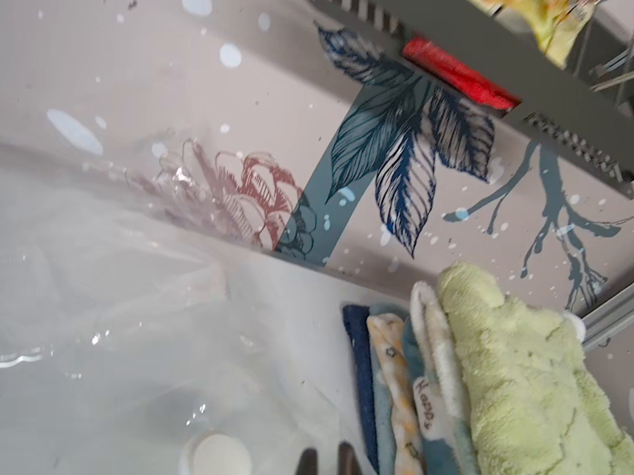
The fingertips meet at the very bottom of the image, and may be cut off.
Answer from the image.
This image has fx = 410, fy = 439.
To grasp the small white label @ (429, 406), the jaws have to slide right.
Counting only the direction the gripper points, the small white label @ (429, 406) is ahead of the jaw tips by 0.220 metres.
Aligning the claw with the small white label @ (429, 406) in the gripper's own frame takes 0.103 metres right and 0.235 metres down.
